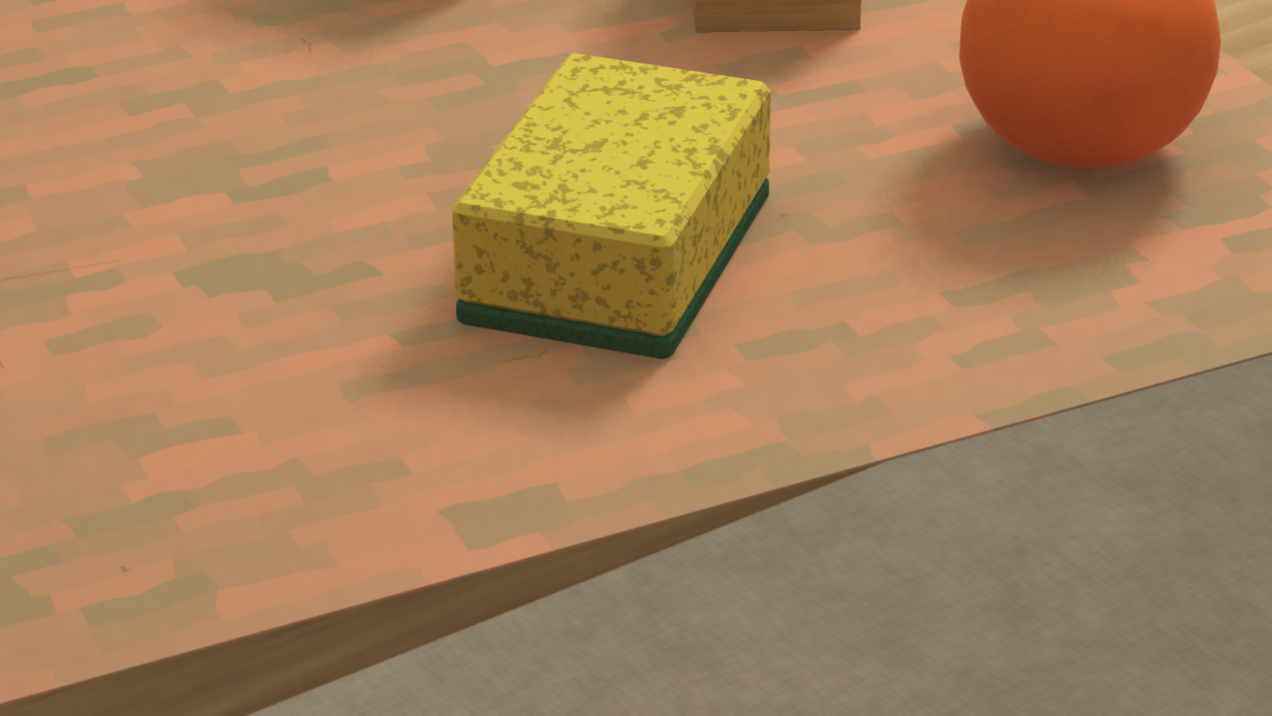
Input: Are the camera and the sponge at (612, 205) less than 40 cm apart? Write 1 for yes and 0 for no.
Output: 0
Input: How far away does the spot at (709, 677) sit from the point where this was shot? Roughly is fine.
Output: roughly 206 cm
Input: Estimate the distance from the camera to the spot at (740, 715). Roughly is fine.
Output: roughly 203 cm
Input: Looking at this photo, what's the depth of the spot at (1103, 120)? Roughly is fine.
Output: roughly 87 cm
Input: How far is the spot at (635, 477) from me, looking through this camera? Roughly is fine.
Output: roughly 78 cm
